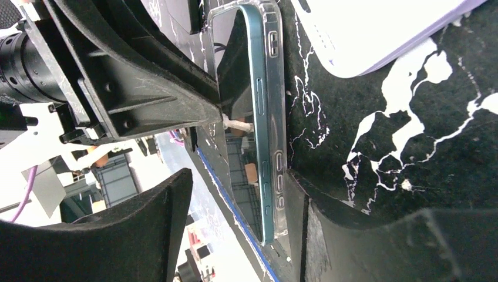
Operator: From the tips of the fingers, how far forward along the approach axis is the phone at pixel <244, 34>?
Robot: Along the gripper's pointing direction, the phone at pixel <244, 34> lies ahead of the fingertips by 4 cm.
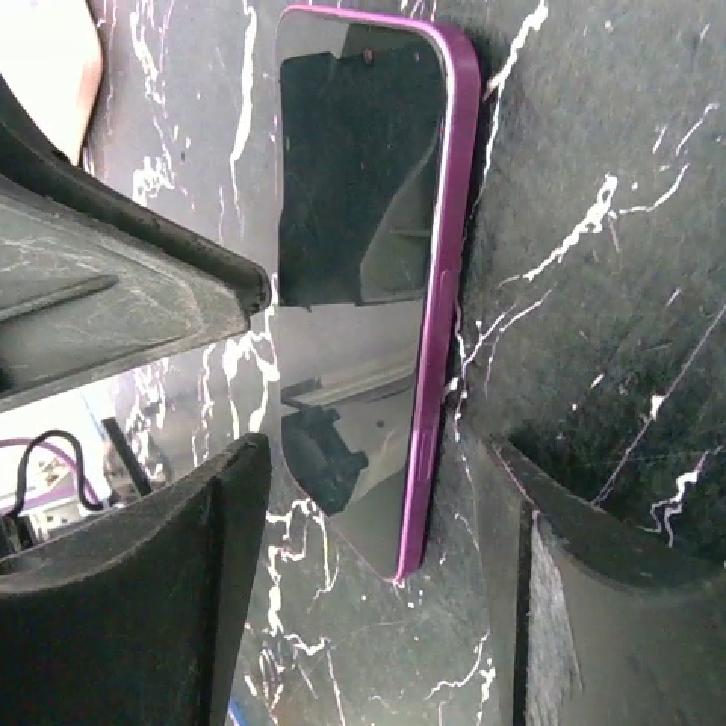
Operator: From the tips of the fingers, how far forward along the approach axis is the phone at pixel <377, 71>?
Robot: Along the gripper's pointing direction, the phone at pixel <377, 71> lies ahead of the fingertips by 6 cm.
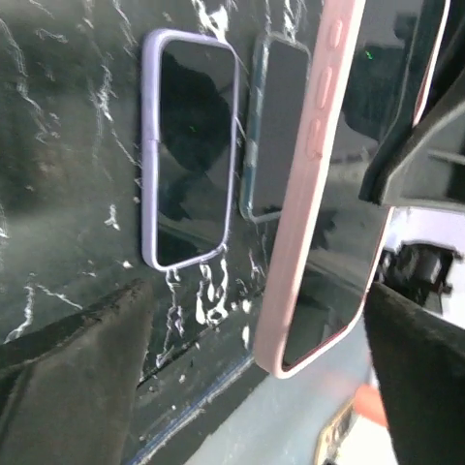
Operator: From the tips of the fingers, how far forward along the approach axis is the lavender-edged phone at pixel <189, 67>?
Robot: Along the gripper's pointing direction, the lavender-edged phone at pixel <189, 67> lies ahead of the fingertips by 16 cm.
